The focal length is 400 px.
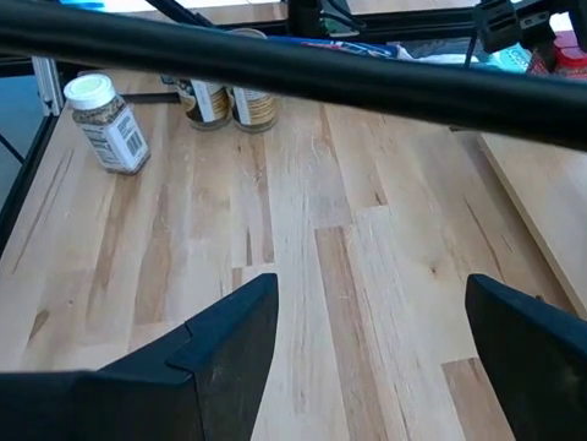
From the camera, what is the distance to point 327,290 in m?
0.378

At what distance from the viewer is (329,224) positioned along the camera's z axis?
1.400ft

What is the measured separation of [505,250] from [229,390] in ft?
1.283

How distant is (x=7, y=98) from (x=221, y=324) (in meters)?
0.694

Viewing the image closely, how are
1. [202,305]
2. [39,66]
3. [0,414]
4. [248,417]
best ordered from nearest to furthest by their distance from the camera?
[0,414]
[248,417]
[202,305]
[39,66]

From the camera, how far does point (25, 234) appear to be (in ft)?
1.481

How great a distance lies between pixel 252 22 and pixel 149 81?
23.2 cm

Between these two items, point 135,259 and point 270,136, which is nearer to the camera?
point 135,259

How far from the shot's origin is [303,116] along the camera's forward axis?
0.545 m

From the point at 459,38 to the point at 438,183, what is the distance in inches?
13.53

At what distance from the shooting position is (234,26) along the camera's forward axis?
723 millimetres

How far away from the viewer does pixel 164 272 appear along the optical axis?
40.7 cm

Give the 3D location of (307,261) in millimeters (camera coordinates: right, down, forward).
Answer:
(15, 41, 400)

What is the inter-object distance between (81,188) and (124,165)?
0.058 m

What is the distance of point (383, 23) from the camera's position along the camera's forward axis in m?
0.672

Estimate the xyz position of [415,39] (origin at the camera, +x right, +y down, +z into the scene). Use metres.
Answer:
(0.206, -0.305, 0.648)

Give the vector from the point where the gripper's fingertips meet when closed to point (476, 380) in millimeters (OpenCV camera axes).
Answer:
(130, 115, 206)

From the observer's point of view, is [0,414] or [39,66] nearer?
[0,414]

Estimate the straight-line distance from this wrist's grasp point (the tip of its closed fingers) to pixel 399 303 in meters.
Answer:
0.274

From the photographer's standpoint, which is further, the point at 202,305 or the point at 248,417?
the point at 202,305

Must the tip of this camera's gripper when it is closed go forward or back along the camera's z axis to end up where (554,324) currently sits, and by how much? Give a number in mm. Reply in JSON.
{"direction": "back", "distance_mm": 39}

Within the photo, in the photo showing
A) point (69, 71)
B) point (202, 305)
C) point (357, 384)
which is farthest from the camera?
point (69, 71)

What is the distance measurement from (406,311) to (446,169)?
200 millimetres

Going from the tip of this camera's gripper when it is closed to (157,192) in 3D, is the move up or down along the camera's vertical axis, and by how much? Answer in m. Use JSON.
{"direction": "up", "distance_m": 0.051}

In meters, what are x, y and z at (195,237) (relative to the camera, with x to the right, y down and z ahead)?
(-0.102, 0.018, 0.432)

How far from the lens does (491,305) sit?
8.5cm

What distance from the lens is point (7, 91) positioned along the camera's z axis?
24.59 inches
